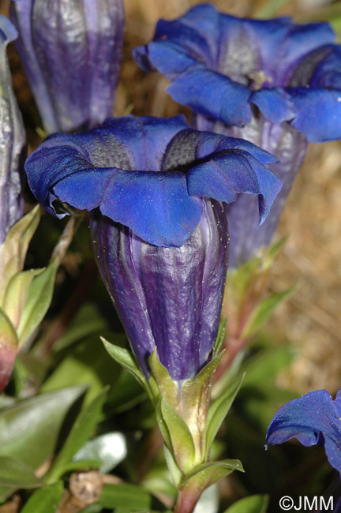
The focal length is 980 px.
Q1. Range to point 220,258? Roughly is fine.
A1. 17 cm.

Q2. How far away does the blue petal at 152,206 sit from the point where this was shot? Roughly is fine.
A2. 15 cm.

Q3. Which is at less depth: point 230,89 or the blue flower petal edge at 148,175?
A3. The blue flower petal edge at 148,175.

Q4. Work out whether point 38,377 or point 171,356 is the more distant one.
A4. Point 38,377.

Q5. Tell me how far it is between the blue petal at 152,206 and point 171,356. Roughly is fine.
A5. 3 cm.

